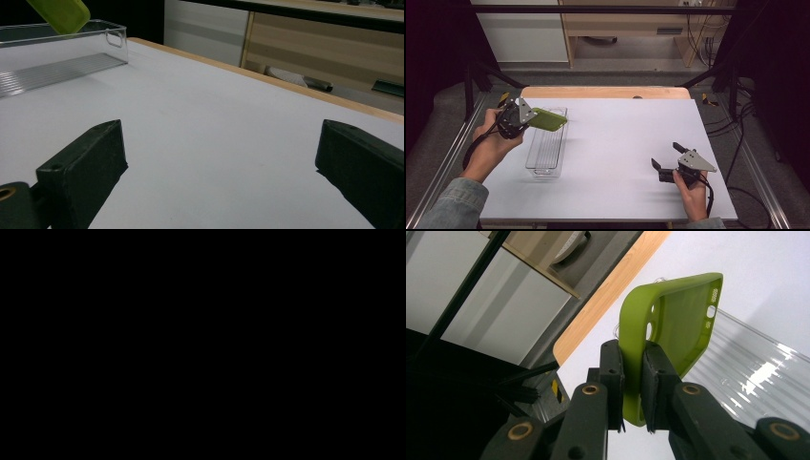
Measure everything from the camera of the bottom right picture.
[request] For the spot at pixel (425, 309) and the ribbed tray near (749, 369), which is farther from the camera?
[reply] My answer is the spot at pixel (425, 309).
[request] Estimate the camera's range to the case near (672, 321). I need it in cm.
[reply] Maybe 15.4 centimeters.
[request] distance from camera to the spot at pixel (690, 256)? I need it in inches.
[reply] The spot at pixel (690, 256) sits about 13.4 inches away.
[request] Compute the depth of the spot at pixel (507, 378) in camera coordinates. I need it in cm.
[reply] The depth is 128.6 centimeters.
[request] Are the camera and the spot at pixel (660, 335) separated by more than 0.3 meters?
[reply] No
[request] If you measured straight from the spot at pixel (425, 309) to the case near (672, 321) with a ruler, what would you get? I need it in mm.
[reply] About 1397 millimeters, straight-line.
